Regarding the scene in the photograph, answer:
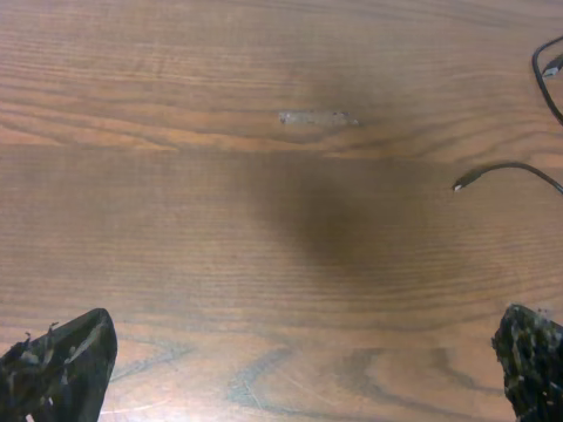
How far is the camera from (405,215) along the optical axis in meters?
0.363

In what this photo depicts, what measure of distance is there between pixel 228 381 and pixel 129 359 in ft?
0.265

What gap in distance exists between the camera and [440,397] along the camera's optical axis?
311 mm

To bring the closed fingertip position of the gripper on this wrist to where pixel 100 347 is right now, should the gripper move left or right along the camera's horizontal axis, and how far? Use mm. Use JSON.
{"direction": "left", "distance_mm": 46}

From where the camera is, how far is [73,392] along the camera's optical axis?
0.272 ft

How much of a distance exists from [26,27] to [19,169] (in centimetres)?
16.7

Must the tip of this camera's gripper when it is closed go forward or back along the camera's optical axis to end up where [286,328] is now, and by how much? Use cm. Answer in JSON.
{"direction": "forward", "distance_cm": 22.9}

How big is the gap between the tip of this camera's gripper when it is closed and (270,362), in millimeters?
237

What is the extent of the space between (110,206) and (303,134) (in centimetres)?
19.5

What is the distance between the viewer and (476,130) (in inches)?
15.72

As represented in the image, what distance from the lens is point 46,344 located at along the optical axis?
0.078m

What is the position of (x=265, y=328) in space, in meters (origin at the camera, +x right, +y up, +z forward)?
(-0.013, -0.099, 0.323)

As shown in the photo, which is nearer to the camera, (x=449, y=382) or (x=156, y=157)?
(x=449, y=382)

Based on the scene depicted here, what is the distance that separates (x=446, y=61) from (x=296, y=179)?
0.235m

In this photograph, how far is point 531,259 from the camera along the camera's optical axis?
1.163 ft

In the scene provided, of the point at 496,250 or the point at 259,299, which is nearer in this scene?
the point at 259,299

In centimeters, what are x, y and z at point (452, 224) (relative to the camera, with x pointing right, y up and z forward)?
(16.6, -1.3, 36.2)

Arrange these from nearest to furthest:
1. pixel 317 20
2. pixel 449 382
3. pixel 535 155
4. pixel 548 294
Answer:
1. pixel 449 382
2. pixel 548 294
3. pixel 535 155
4. pixel 317 20

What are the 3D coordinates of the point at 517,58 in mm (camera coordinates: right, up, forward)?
(283, 183, 438)

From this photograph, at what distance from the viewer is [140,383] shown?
0.304 metres

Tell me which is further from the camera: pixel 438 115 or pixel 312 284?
pixel 438 115

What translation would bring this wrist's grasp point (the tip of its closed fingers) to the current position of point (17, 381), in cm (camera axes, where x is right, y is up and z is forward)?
(-4.9, 0.5, -2.8)

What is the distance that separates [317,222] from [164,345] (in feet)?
0.550

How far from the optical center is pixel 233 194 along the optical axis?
1.185 ft

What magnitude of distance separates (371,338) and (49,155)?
33.8cm

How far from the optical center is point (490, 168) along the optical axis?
0.380 metres

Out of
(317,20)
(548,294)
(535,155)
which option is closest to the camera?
(548,294)
